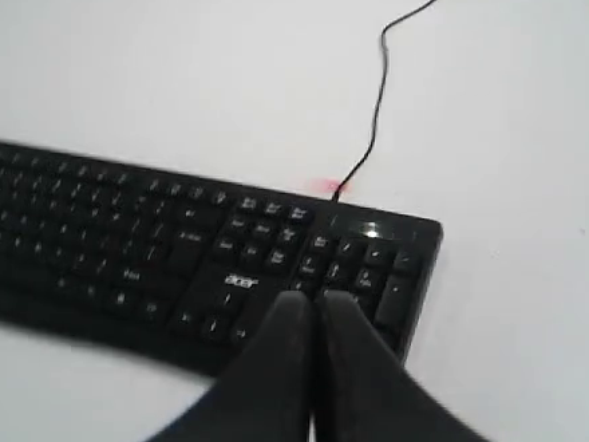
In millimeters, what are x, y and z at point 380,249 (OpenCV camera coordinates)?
(55, 18, 416)

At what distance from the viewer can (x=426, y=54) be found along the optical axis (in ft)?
1.902

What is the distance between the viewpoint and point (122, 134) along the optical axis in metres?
0.581

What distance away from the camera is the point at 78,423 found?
0.404 meters

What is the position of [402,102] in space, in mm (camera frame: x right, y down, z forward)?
(90, -99, 543)

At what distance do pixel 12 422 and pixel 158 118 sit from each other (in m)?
0.280

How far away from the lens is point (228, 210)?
467 mm

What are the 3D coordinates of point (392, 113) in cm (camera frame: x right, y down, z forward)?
(8.1, -8.9, 53.7)

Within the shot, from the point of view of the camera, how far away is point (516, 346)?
38.8cm

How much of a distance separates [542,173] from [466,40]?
6.78 inches

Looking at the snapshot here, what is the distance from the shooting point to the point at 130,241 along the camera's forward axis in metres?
0.463

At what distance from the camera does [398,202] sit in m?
0.473

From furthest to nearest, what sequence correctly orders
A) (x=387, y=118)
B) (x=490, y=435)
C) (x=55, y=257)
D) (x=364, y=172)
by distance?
(x=387, y=118)
(x=364, y=172)
(x=55, y=257)
(x=490, y=435)

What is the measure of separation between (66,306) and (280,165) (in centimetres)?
18.8

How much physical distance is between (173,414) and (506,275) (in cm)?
22.2

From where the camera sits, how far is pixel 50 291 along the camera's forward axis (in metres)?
0.449

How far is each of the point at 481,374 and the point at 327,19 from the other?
0.396m

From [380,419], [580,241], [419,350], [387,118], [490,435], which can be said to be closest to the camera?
[380,419]

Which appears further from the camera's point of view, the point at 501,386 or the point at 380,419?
the point at 501,386

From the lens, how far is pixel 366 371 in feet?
0.286

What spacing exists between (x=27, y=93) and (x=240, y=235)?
0.330 metres

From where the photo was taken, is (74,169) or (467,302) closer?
(467,302)

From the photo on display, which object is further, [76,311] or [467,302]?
[76,311]
